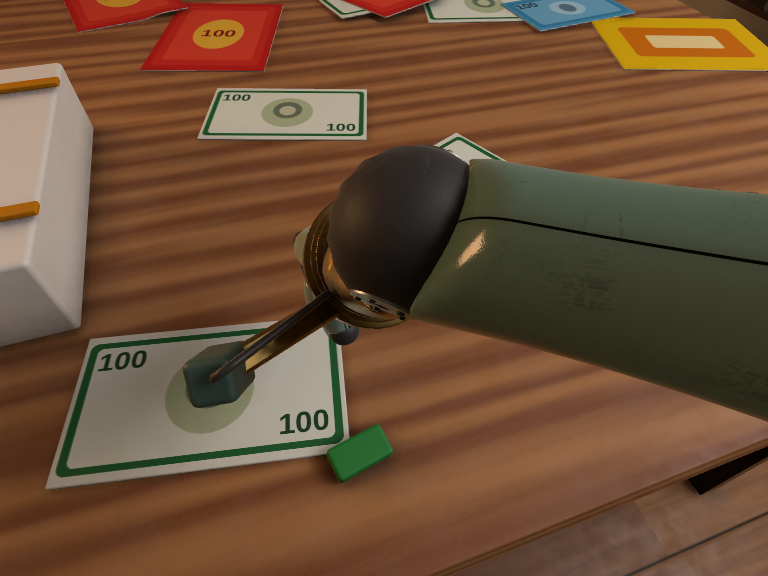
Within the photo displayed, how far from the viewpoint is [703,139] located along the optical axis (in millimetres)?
646

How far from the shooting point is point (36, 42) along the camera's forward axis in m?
0.791

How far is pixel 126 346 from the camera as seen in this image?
0.420 metres

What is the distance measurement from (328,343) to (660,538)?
1018 millimetres

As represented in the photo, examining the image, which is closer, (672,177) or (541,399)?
(541,399)

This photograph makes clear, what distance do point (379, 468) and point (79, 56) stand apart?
806 mm

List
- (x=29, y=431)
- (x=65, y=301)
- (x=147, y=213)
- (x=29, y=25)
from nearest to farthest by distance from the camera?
(x=29, y=431) → (x=65, y=301) → (x=147, y=213) → (x=29, y=25)

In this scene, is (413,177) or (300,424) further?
(300,424)

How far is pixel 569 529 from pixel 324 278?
1.084m

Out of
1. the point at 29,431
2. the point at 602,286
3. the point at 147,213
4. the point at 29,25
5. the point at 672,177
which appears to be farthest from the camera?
the point at 29,25

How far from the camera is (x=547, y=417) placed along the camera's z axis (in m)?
0.388

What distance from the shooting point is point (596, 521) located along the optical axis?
3.465 ft

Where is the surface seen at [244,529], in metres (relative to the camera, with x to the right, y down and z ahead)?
(-0.096, 0.167, 0.331)

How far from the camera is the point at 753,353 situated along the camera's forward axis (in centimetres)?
9.0

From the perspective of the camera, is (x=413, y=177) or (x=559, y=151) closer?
(x=413, y=177)

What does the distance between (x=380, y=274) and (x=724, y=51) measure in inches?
38.21

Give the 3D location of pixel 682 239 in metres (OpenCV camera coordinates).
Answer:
(0.060, -0.010, 0.097)

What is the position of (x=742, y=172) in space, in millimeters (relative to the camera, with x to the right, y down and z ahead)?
(450, -145, 601)

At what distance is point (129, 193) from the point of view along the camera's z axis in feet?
1.818

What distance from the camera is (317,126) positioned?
64.4 centimetres

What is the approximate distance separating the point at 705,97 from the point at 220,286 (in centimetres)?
74.4

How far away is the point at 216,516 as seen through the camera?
336mm

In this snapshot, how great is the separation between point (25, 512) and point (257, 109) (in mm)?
530
